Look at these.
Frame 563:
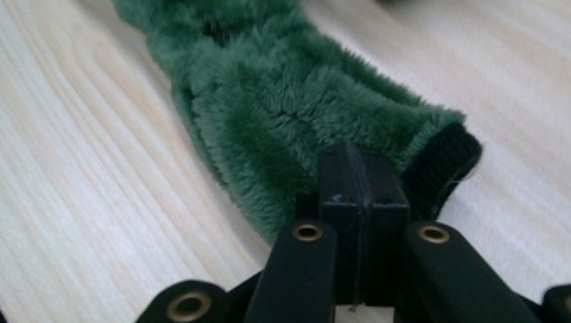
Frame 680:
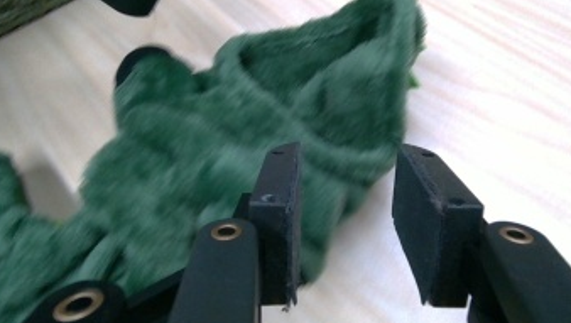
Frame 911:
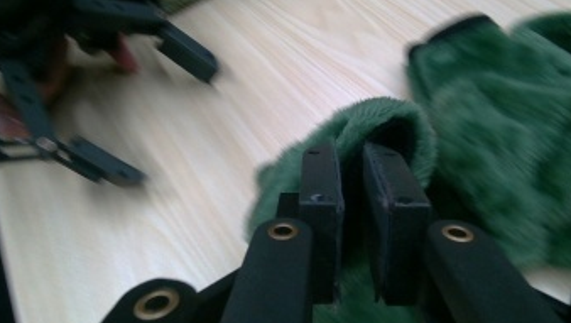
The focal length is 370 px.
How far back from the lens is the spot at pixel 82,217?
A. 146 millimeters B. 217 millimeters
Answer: B.
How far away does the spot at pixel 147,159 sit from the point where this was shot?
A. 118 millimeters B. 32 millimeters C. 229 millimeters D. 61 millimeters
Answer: C.
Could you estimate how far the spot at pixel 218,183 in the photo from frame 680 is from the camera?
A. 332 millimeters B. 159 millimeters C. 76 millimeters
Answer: B.
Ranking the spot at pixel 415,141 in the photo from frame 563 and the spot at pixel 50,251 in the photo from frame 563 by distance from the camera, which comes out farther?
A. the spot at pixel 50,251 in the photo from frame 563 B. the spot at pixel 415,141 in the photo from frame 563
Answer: A.
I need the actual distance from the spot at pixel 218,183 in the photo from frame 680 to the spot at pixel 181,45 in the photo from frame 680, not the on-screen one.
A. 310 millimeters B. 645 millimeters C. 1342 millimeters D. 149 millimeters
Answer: D.
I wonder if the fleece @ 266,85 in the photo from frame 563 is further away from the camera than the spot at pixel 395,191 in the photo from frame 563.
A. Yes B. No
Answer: A.
